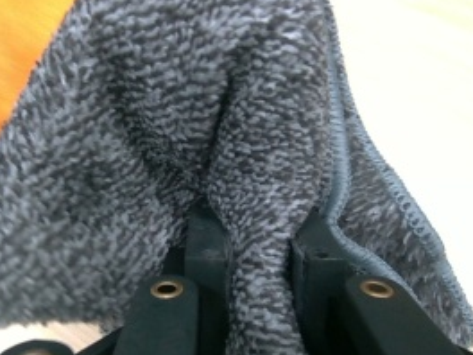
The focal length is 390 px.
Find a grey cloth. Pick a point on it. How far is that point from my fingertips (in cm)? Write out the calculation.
Where the fingertips would meet: pixel (245, 225), depth ≈ 11.2 cm
Grey cloth: pixel (185, 104), depth ≈ 8.7 cm
Ahead = object depth - fingertip depth = 8.7 - 11.2 = -2.5 cm
Right of the fingertips ≈ -1.5 cm
Down from the fingertips ≈ -2.8 cm
Straight-line distance = √(ahead² + right² + down²) = √((-2.5)² + (-1.5)² + (-2.8)²) = 4.0 cm
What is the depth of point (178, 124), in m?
0.089
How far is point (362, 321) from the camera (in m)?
0.062
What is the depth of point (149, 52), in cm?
8.4
